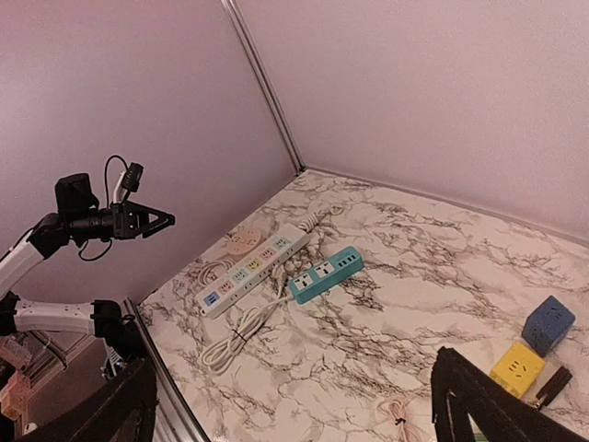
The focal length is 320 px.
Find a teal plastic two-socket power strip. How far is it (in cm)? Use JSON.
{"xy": [326, 275], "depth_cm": 62.3}
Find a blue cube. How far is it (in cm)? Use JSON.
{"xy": [548, 322], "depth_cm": 32.9}
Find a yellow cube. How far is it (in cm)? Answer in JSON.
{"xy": [520, 366], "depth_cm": 31.0}
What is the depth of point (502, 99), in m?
0.46
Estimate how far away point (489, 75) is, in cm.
45.2
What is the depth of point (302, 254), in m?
0.75
